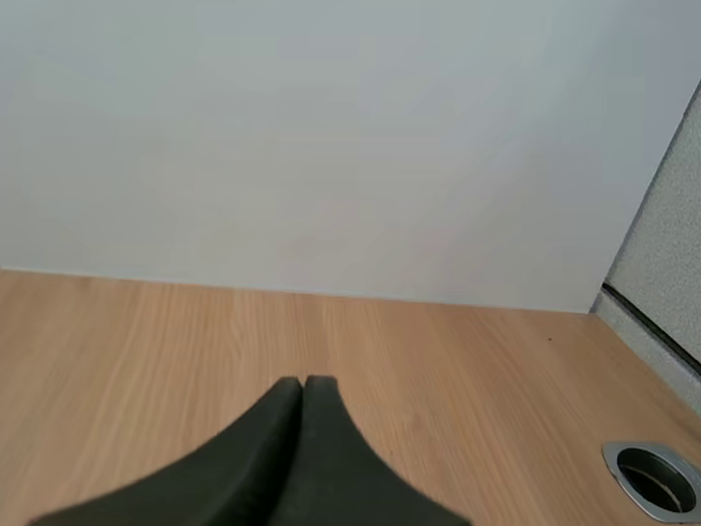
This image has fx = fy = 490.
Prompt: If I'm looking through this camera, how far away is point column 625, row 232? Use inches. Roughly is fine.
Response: Roughly 20 in.

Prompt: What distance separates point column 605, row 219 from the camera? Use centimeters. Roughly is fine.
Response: Around 51 cm.

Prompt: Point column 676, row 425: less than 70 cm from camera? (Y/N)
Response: Y

